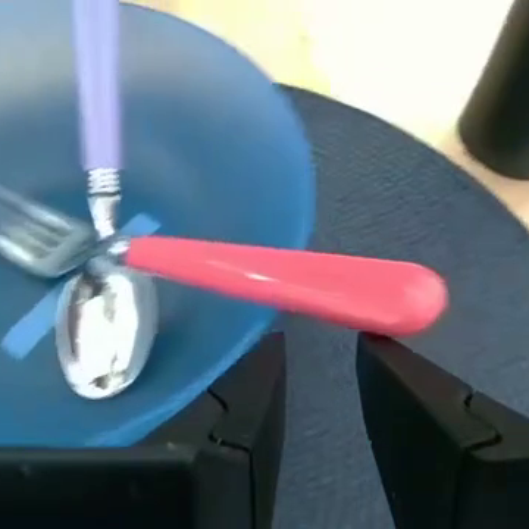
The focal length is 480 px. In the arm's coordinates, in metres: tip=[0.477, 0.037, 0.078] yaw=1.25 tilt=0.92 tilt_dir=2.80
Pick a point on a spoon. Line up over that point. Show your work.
Spoon: pixel (108, 326)
Spot straight below the gripper: (319, 348)
Offset right in the image ~ -0.065 m
Offset up in the image ~ 0.026 m
Image right, in the arm's axes = (cos(yaw), sin(yaw)) = (cos(1.25), sin(1.25)) = (0.315, 0.949)
Image up, in the arm's axes = (-sin(yaw), cos(yaw)) = (-0.949, 0.315)
Move = offset right * image right + offset up * image up = -0.065 * (0.315, 0.949) + 0.026 * (-0.949, 0.315) = (-0.045, -0.053) m
New position = tip + move = (0.477, 0.037) + (-0.045, -0.053) = (0.432, -0.016) m
Distance to move = sqrt((-0.045)**2 + (-0.053)**2) = 0.070 m
Already lined up (within 0.02 m)? 0.070 >= 0.02, so no
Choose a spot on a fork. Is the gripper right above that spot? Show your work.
Fork: pixel (44, 221)
Spot straight below the gripper: (319, 348)
Offset right in the image ~ -0.100 m
Offset up in the image ~ 0.072 m
Image right, in the arm's axes = (cos(yaw), sin(yaw)) = (cos(1.25), sin(1.25)) = (0.315, 0.949)
Image up, in the arm's axes = (-sin(yaw), cos(yaw)) = (-0.949, 0.315)
Move = offset right * image right + offset up * image up = -0.100 * (0.315, 0.949) + 0.072 * (-0.949, 0.315) = (-0.100, -0.072) m
New position = tip + move = (0.477, 0.037) + (-0.100, -0.072) = (0.377, -0.035) m
Distance to move = sqrt((-0.100)**2 + (-0.072)**2) = 0.123 m
Lined up (within 0.02 m)? 0.123 >= 0.02, so no
